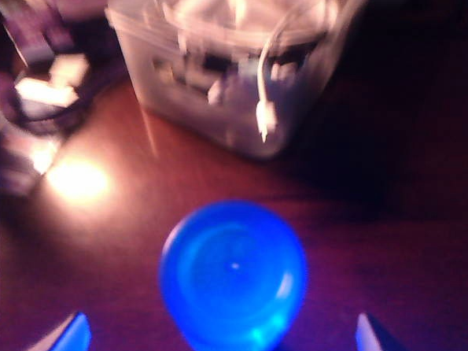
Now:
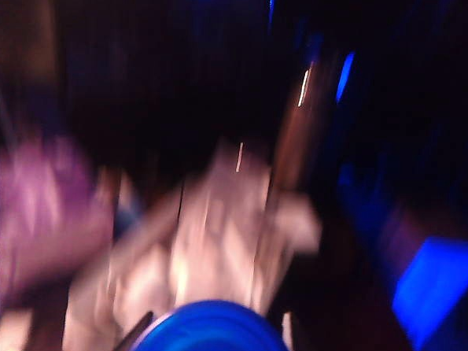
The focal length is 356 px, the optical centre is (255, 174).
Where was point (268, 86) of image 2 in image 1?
out of view
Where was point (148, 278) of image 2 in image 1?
[200, 4]
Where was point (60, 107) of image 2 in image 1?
out of view
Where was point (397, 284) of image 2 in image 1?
out of view
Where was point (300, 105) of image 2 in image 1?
out of view
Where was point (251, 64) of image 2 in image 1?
out of view
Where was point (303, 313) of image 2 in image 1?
[384, 68]
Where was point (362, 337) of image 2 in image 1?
[458, 90]
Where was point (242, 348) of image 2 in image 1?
on the gripper
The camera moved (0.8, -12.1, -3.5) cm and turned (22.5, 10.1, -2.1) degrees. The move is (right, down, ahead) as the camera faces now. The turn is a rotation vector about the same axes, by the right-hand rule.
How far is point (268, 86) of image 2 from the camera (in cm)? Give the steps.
Same point in image 1: out of view, so can't triangulate
Depth ≈ 90.4 cm
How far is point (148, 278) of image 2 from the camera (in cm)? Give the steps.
Same point in image 1: (200, 4)
Lens distortion: small
Without the rotation = (200, 4) rotated by (-22.5, -10.1, 2.1) degrees = (145, 149)
Disparity in y = 149 - 278 = -129 px
Pixels from centre = 149 - 174 = -25 px
Depth = (focal length · move down - pixels from centre · move ahead) / disparity = (356 · (-12.1) - (-25) · (-3.5)) / (-129) = (-4307.6 - 87.5) / (-129) = -4395.1 / (-129) = 34.1 cm
